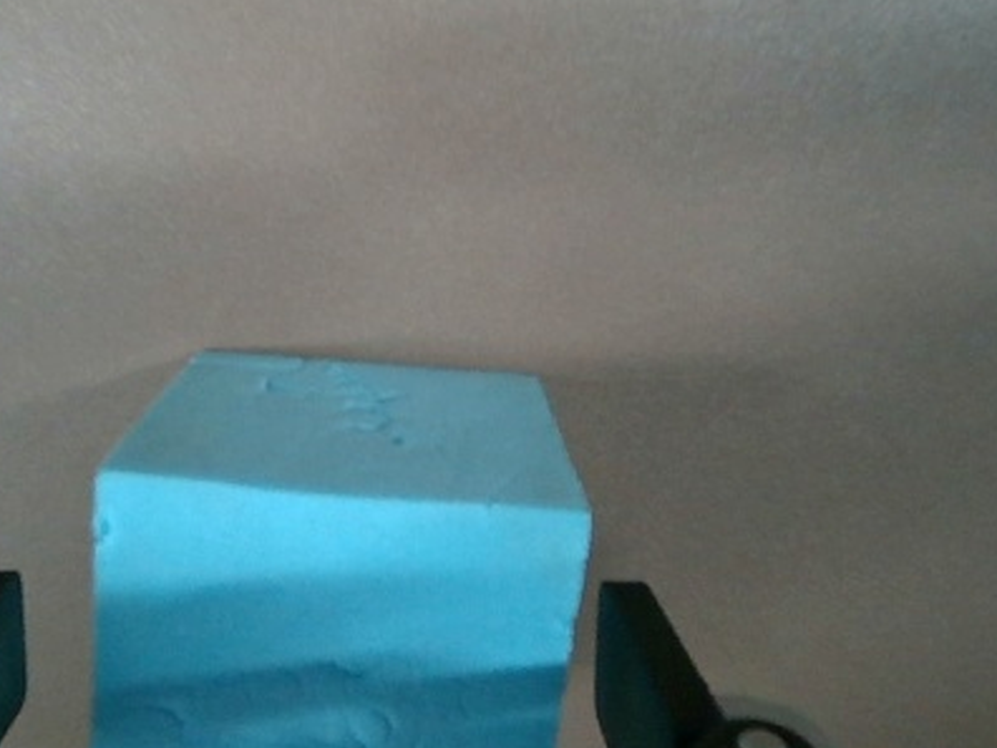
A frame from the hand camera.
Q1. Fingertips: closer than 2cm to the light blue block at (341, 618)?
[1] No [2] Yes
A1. 1

